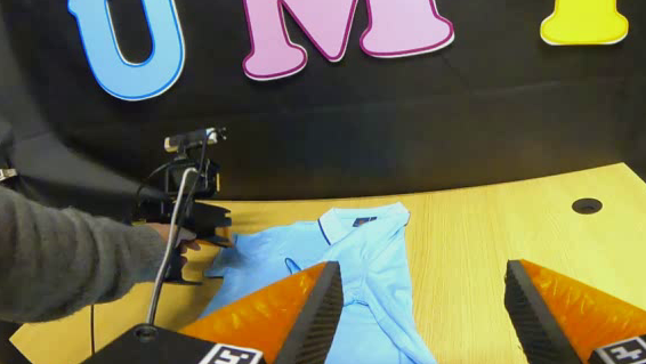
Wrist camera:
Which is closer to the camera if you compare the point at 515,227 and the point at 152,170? The point at 515,227
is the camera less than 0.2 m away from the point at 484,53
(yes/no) No
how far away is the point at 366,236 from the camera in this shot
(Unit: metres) 0.61 m
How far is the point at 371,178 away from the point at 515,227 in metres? 0.30 m
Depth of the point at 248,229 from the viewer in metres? 0.74 m
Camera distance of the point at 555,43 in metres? 0.45 m
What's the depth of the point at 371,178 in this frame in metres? 0.72 m
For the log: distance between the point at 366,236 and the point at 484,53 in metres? 0.39 m
